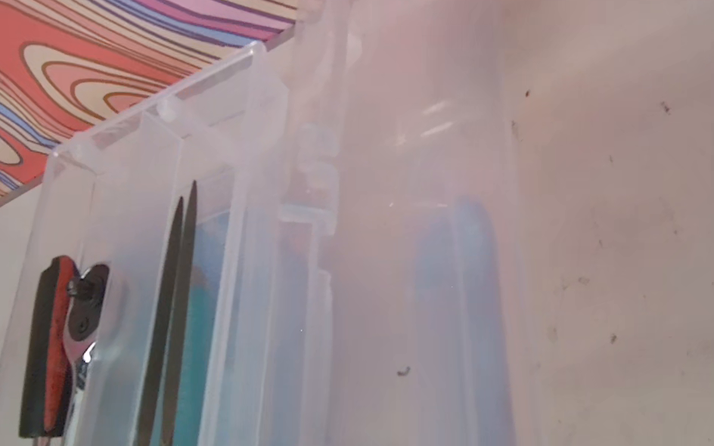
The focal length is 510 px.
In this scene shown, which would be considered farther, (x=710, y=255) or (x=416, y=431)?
(x=416, y=431)

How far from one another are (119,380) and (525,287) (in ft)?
0.630

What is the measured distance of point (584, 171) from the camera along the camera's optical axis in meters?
0.270

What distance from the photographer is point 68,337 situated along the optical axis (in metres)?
0.182

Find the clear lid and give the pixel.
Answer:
(431,225)

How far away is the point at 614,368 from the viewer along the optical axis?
0.737ft

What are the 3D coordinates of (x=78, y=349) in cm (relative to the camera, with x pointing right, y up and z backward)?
(-10.1, -4.3, -17.8)

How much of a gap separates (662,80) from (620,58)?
1.04 inches

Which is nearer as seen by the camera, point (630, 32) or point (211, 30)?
point (630, 32)

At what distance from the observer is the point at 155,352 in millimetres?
161

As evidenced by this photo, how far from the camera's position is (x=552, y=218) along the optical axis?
0.269 m

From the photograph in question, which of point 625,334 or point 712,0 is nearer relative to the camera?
point 625,334

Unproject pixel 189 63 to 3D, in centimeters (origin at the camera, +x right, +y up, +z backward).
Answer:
(-17.1, 14.8, -53.0)

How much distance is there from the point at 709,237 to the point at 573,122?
8.9 cm

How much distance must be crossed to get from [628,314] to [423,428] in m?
0.111

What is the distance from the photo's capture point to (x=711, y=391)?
20.3 cm

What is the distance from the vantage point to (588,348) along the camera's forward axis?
23.3cm

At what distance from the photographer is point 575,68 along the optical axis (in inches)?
11.71
